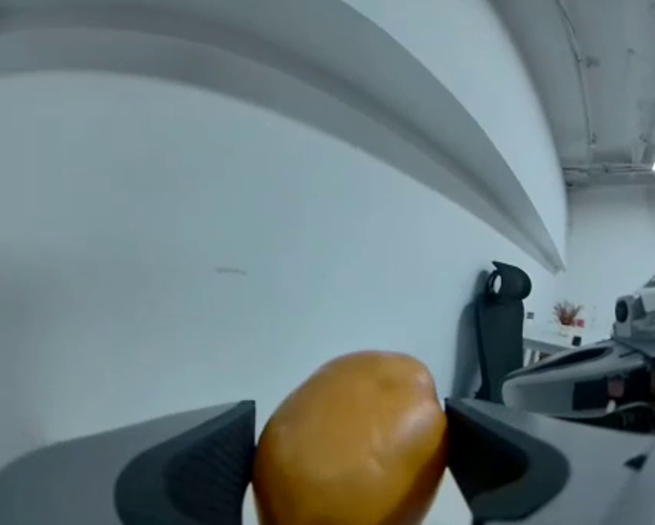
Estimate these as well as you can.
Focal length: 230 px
1. At which pixel can you see the food, and how far away, in centimeters? Return JSON.
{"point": [348, 465], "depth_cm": 4.7}
2. How far is point x=517, y=350 from me, looking through this camera? In centimeters, please. Return JSON.
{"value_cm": 83.1}
3. How much distance separates the camera from point x=232, y=379? In centimeters, please. Return JSON.
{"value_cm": 35.5}
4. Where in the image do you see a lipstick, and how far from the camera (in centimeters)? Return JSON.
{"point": null, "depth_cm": null}
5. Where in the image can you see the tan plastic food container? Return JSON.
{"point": null}
